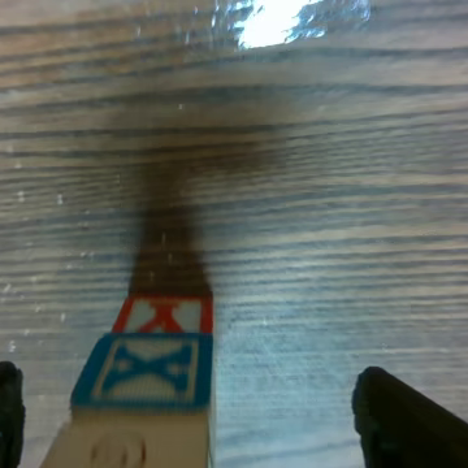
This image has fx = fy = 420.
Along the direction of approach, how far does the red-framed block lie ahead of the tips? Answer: 0.039 m
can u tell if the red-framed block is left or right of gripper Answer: left
